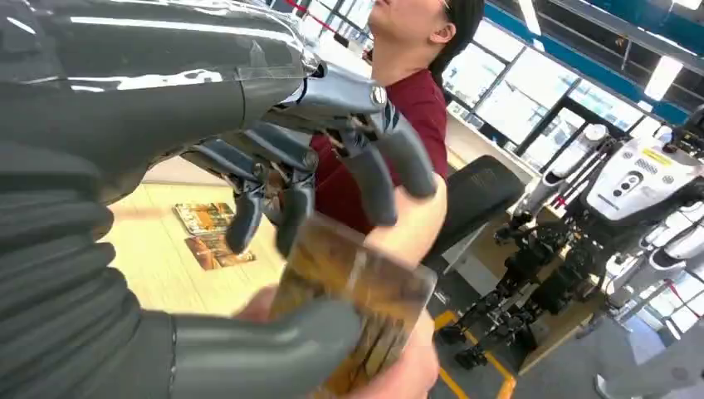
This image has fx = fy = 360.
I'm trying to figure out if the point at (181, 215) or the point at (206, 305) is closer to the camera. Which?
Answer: The point at (206, 305)
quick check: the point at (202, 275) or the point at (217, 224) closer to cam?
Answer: The point at (202, 275)
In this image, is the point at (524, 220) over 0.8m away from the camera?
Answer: Yes
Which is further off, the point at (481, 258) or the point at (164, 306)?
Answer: The point at (481, 258)
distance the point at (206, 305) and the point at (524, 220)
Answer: 1.860m
